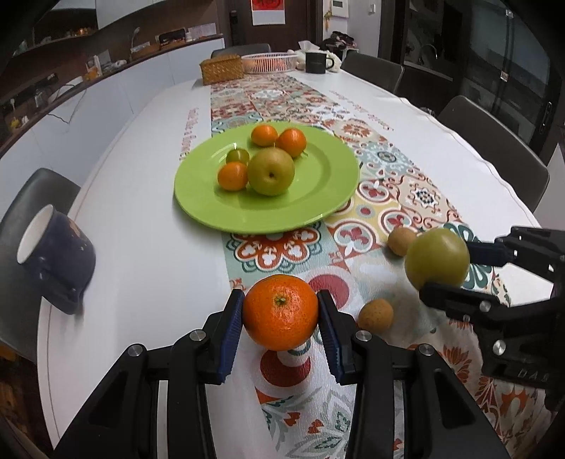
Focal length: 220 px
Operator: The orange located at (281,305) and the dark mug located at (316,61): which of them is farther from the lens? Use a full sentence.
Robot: When the orange located at (281,305) and the dark mug located at (316,61) are compared by camera distance, the farther is the dark mug.
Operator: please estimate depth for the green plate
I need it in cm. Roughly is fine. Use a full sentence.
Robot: The z-distance from the camera to the green plate is 24cm.
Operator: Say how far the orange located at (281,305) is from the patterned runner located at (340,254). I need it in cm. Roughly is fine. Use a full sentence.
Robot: Measured point to point, the orange located at (281,305) and the patterned runner located at (340,254) are 10cm apart.
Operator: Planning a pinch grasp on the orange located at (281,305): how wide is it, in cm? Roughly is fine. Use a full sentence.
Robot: The breadth of the orange located at (281,305) is about 4cm.
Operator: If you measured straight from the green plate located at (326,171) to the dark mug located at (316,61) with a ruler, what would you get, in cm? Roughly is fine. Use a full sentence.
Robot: The vector from the green plate located at (326,171) to the dark mug located at (316,61) has a length of 73cm.
